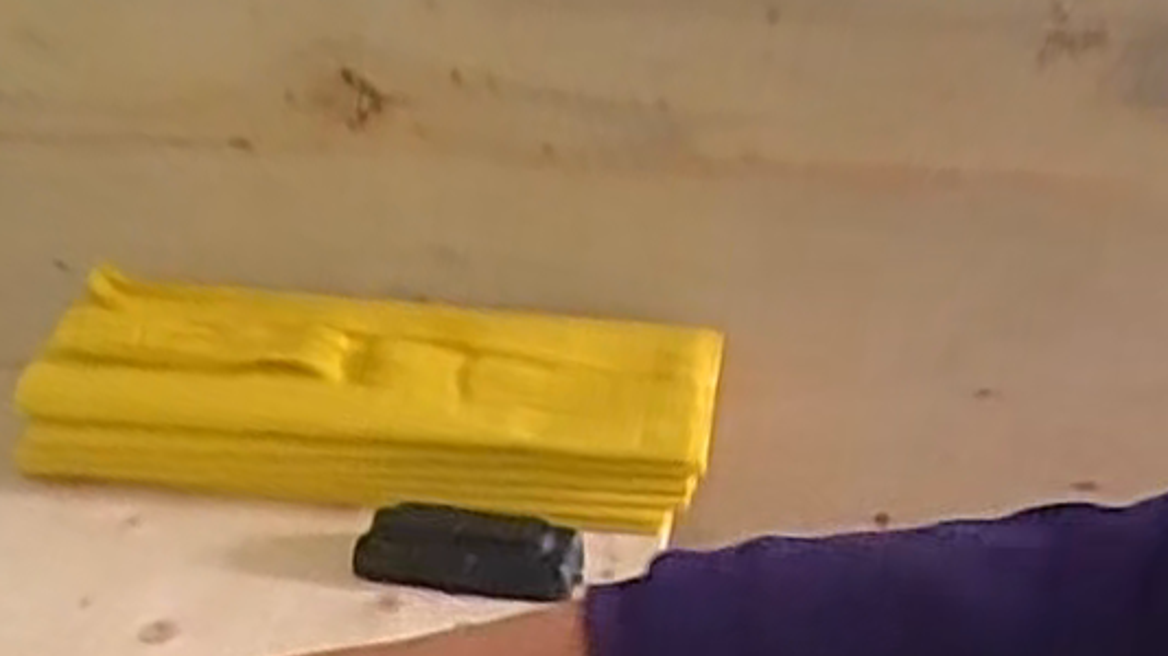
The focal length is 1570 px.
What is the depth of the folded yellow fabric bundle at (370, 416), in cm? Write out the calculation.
Opposite edges: (22, 372), (710, 439)
True span ≈ 39.0 cm
Span in the image = √((710 - 22)² + (439 - 372)²) = 691 px
Distance from the camera = focal length · true span / span in the image = 1570 · 39.0 / 691 = 88.6 cm
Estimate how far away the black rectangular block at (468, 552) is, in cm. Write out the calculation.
Opposite edges: (356, 539), (585, 571)
True span ≈ 11.4 cm
Span in the image = √((585 - 356)² + (571 - 539)²) = 231 px
Distance from the camera = focal length · true span / span in the image = 1570 · 11.4 / 231 = 77.5 cm
